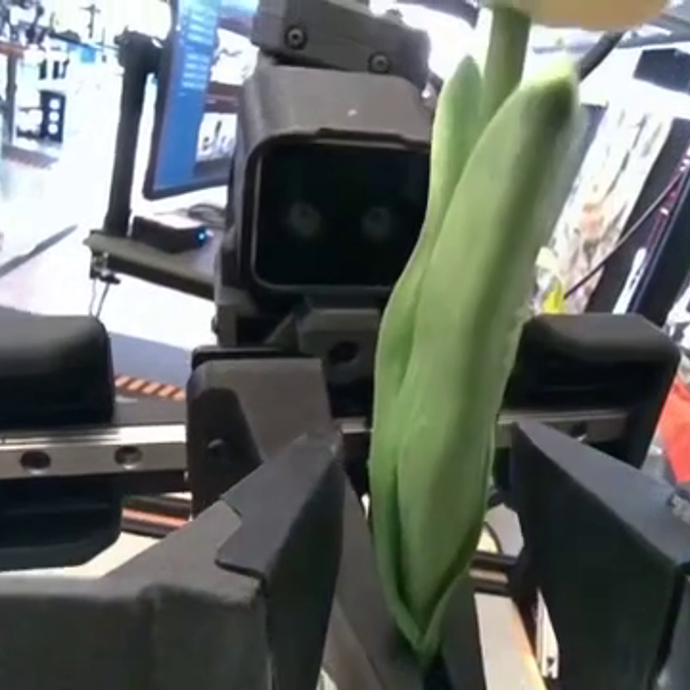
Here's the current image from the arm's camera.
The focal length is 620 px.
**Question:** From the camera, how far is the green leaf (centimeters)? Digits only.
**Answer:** 8

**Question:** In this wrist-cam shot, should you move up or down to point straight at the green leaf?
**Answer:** up

